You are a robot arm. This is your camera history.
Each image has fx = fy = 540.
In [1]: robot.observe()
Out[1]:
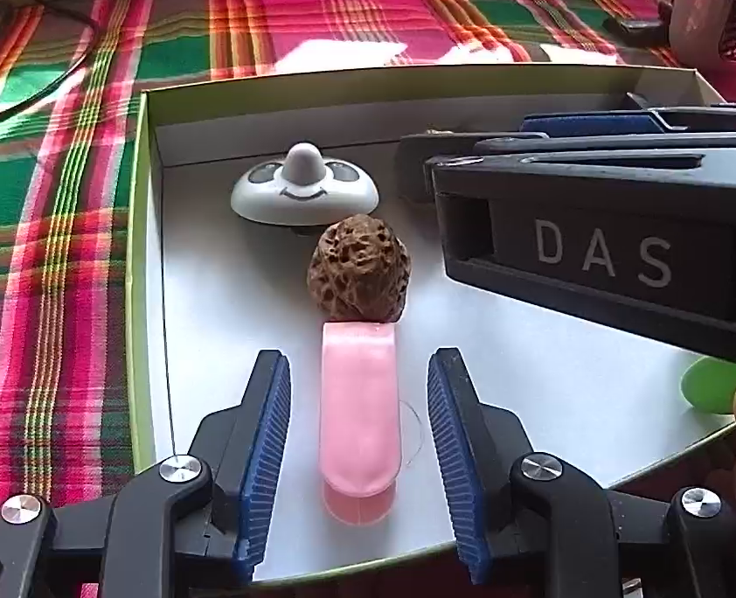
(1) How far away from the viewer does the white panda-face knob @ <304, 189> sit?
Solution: 152 mm
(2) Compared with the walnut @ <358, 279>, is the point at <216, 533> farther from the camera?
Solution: no
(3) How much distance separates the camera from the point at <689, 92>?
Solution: 210 mm
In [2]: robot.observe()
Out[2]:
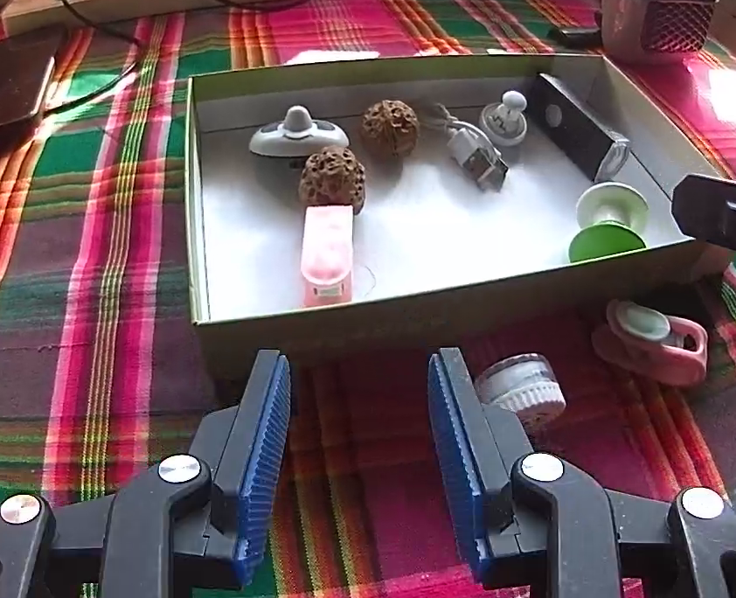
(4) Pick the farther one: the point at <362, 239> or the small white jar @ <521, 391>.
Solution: the point at <362, 239>
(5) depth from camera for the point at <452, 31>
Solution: 366 mm
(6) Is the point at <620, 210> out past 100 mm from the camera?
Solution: yes
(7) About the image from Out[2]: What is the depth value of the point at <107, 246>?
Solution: 215 mm
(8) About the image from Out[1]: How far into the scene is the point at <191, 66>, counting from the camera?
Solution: 220 mm
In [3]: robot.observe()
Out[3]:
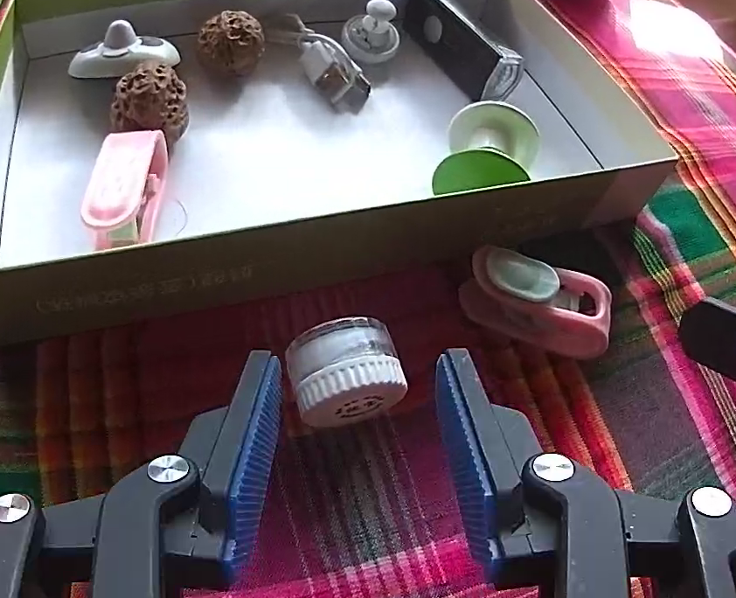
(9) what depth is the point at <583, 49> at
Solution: 205 mm
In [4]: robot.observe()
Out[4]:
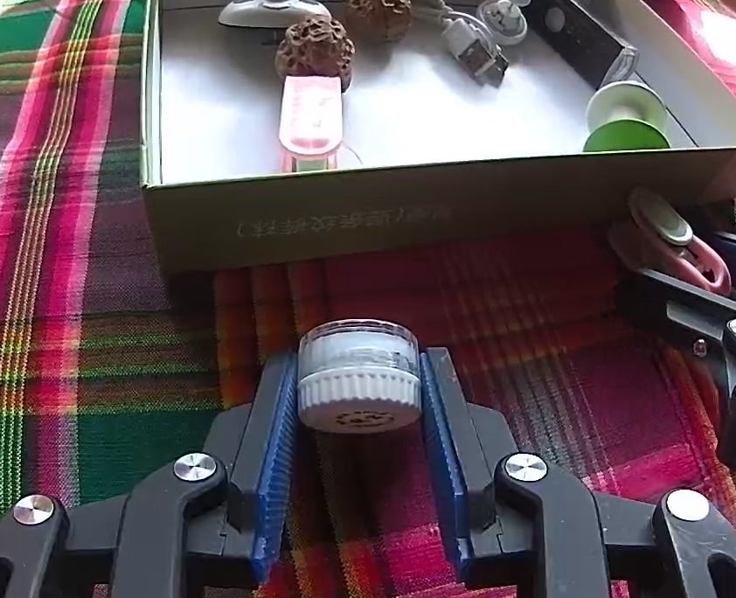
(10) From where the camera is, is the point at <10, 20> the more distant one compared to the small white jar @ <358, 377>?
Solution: yes
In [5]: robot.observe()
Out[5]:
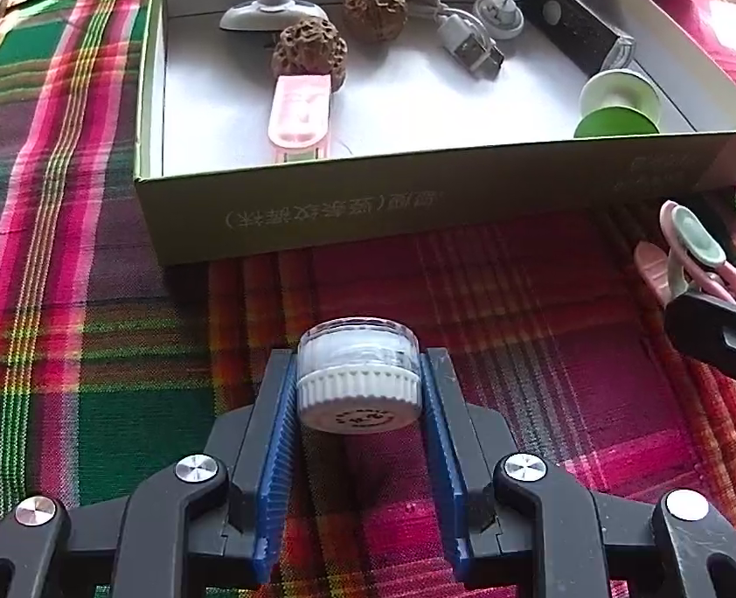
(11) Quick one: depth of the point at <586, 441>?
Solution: 136 mm
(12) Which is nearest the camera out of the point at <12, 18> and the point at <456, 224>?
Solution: the point at <456, 224>
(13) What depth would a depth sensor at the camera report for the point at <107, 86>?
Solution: 189 mm
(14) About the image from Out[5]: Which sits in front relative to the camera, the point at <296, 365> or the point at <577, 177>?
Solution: the point at <296, 365>
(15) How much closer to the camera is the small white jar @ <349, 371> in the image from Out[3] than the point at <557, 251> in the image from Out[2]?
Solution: 107 mm
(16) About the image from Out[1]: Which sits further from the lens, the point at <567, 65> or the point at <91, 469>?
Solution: the point at <567, 65>
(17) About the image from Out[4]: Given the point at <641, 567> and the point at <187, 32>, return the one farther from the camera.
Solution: the point at <187, 32>
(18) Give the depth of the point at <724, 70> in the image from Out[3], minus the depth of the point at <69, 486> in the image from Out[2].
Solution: 168 mm
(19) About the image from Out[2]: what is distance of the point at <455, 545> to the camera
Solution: 152 mm
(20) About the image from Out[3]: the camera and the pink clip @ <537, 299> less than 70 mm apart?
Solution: no
